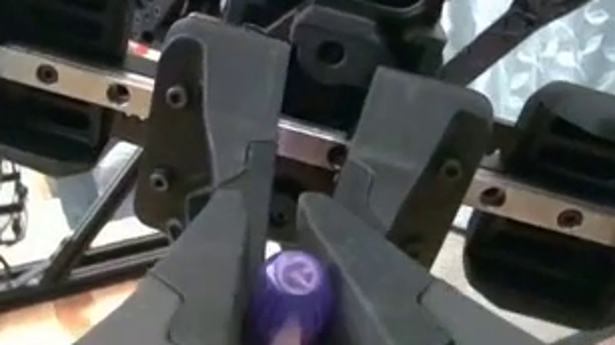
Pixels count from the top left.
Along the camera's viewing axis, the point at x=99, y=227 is 67.4 centimeters out.
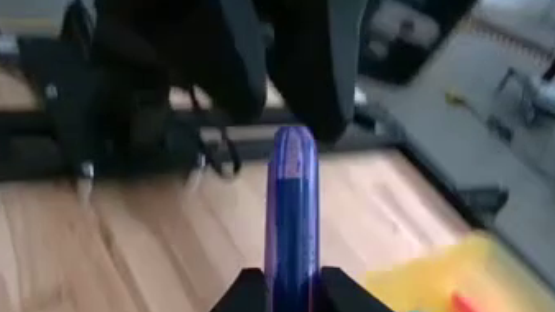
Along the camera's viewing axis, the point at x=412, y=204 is 61.6 centimeters out.
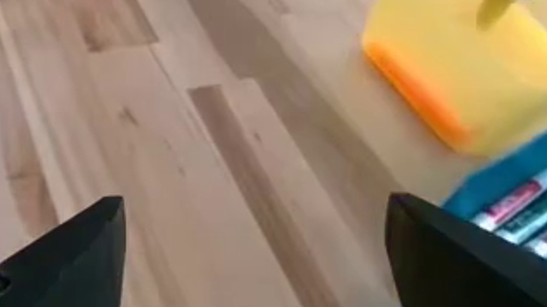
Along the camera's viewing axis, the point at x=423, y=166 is 33.1 centimeters out.
